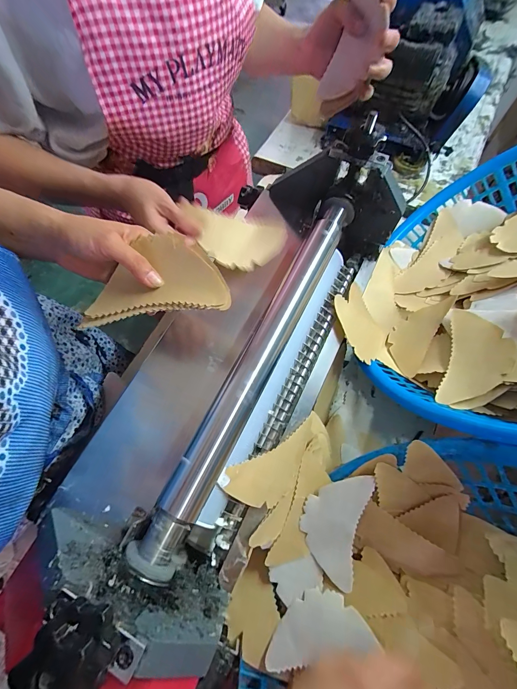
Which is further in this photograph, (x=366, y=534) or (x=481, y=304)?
(x=481, y=304)

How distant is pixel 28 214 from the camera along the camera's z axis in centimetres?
27.8

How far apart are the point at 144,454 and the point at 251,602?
248mm

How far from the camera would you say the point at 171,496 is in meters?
0.261

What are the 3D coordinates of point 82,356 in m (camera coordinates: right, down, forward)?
(-0.269, 0.019, 0.440)

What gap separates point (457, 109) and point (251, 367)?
2.217ft

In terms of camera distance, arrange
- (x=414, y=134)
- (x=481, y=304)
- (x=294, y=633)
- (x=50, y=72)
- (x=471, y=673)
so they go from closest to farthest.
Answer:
(x=471, y=673) → (x=50, y=72) → (x=294, y=633) → (x=481, y=304) → (x=414, y=134)

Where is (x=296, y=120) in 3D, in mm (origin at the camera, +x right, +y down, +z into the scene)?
(101, -612, 811)

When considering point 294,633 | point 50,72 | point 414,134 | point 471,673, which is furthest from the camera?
point 414,134

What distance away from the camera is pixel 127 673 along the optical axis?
0.179 metres

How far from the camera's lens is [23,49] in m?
0.304

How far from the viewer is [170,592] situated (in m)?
0.239

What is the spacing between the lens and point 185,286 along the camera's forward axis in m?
0.289

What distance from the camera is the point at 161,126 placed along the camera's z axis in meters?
0.368

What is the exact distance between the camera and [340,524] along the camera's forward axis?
0.383 meters

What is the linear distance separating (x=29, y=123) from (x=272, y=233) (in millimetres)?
325

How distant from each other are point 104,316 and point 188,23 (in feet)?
1.019

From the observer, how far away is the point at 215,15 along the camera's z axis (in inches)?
12.37

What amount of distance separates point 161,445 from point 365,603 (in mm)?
326

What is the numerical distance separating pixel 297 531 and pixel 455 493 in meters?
0.198

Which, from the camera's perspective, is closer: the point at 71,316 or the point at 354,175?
the point at 354,175

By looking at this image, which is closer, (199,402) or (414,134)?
(199,402)

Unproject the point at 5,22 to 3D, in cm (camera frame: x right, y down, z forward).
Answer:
(-25.1, -31.7, 28.7)
